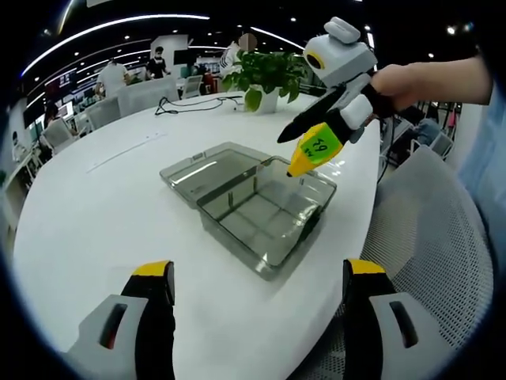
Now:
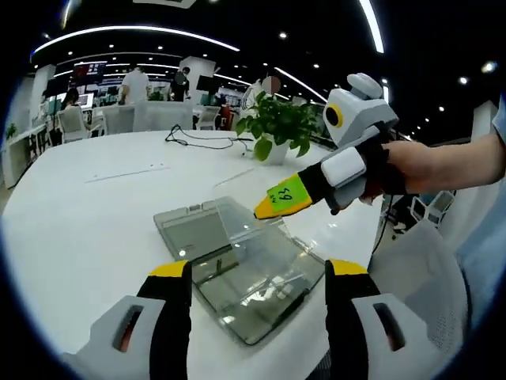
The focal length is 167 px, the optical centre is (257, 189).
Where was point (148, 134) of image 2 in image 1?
[136, 115]
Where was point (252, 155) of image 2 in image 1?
[244, 108]
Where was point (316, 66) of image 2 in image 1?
[293, 19]
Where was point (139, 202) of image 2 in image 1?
[143, 169]
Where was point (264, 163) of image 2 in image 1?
[257, 113]
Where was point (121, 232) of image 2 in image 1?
[131, 199]
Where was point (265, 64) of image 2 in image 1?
[239, 26]
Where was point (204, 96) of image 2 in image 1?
[183, 69]
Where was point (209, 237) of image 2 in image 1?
[217, 177]
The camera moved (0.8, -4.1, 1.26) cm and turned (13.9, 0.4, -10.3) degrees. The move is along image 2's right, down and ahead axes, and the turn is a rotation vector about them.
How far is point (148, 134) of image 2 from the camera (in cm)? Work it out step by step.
Same point in image 1: (136, 115)
Lens distortion: too large to triangulate
Depth by eye ≈ 77.8 cm
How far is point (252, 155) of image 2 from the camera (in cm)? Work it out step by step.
Same point in image 1: (244, 108)
Lens distortion: too large to triangulate
Depth by eye ≈ 77.6 cm
